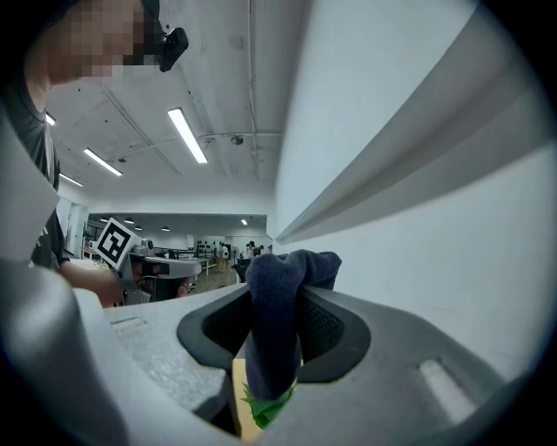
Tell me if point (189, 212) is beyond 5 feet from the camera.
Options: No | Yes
Yes
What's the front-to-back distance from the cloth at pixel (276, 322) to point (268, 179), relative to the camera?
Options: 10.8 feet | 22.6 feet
10.8 feet
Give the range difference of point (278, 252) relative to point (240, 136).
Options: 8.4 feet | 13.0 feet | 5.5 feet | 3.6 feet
3.6 feet
